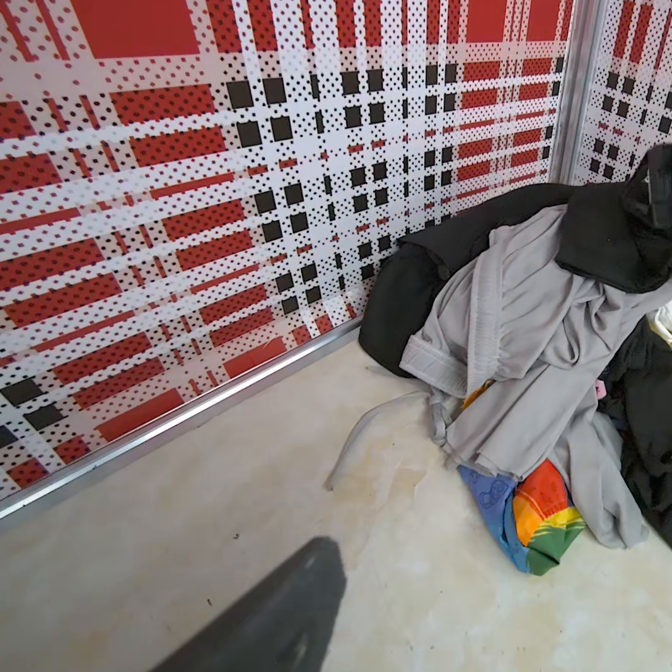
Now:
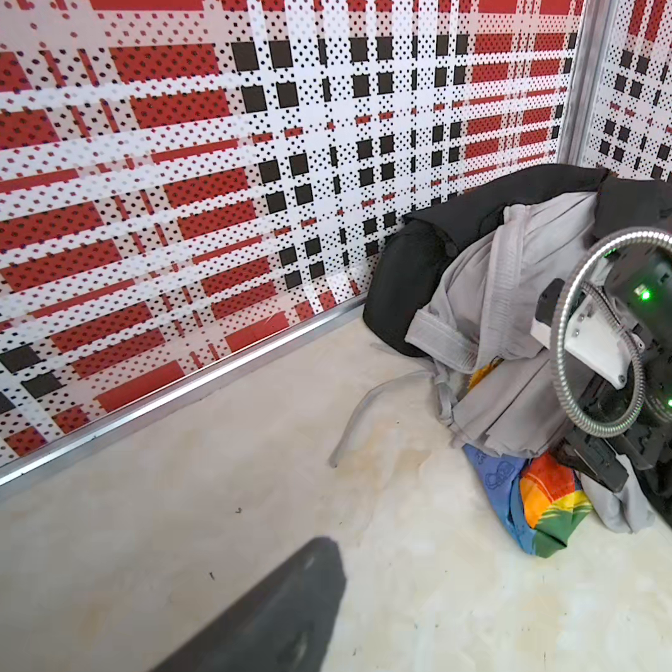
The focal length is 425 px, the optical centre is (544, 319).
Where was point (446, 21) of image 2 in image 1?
[434, 52]
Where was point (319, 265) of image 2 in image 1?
[315, 290]
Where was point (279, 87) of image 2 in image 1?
[273, 122]
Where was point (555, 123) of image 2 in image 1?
[546, 144]
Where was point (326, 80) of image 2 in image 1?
[319, 113]
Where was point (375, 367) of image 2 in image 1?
[371, 390]
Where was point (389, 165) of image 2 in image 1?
[382, 191]
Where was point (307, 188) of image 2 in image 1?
[303, 216]
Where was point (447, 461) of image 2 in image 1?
[441, 482]
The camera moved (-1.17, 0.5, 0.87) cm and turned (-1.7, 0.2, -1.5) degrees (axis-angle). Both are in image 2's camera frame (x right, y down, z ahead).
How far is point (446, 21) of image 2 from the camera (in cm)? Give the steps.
Match in image 1: (434, 52)
Lens distortion: small, but non-square pixels can throw off triangulation
Estimated depth: about 49.5 cm
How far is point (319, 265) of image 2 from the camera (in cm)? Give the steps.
Match in image 1: (315, 290)
Lens distortion: small
Without the rotation = (315, 290) rotated by (1.7, -0.2, 1.5) degrees = (313, 271)
Shift in x = 313 - 319 = -6 px, too small to triangulate
Estimated depth: about 54.4 cm
